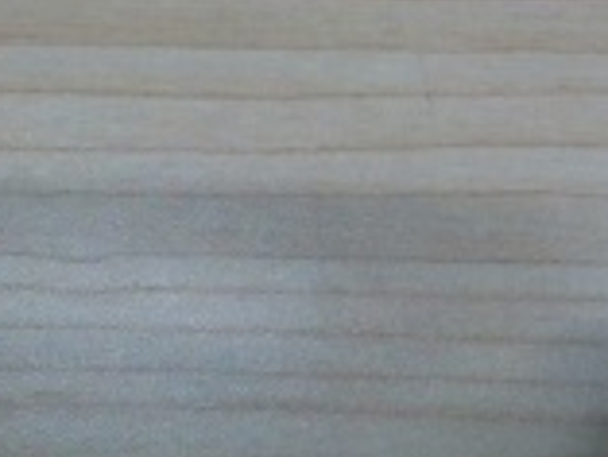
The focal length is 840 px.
<question>Find the depth of the surface at <501, 118>. Give it in inches. Answer in JSON.</question>
<answer>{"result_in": 4.9}</answer>
<question>How far does the camera sit from the surface at <234, 358> in inches? Answer in JSON.</question>
<answer>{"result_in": 4.1}</answer>
<question>The surface at <218, 218> is how far from the camera in inches? Answer in JSON.</question>
<answer>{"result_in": 4.4}</answer>
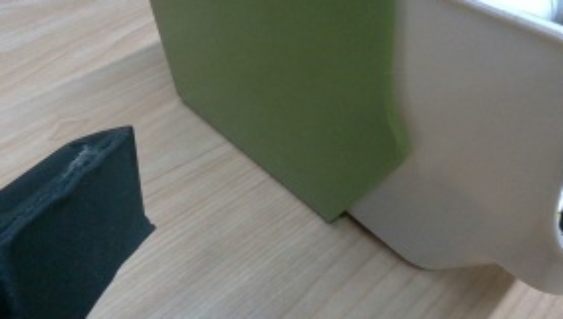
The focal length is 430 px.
<question>Find the depth of the surface at <62, 104>. Give it in inches. Answer in JSON.</question>
<answer>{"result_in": 10.1}</answer>
<question>How far does the camera sit from the surface at <433, 270> in inches? Answer in JSON.</question>
<answer>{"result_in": 6.7}</answer>
<question>The surface at <90, 8> is how far from the camera in inches? Answer in JSON.</question>
<answer>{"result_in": 13.0}</answer>
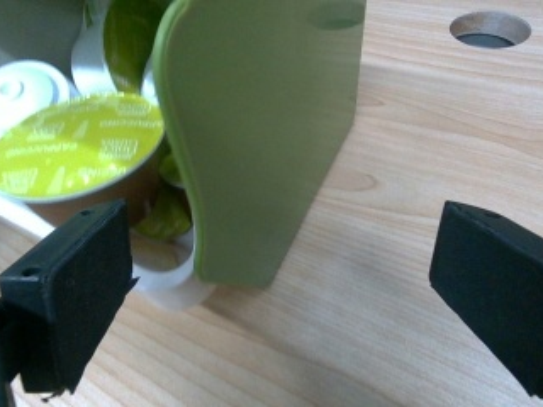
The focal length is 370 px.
<question>Find the depth of the surface at <100, 265>. Give it in inches. Answer in JSON.</question>
<answer>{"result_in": 2.9}</answer>
<question>How far does the camera sit from the surface at <504, 224> in inches? Answer in JSON.</question>
<answer>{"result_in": 3.2}</answer>
<question>The surface at <85, 131> is how far from the camera in inches? Answer in JSON.</question>
<answer>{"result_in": 4.4}</answer>
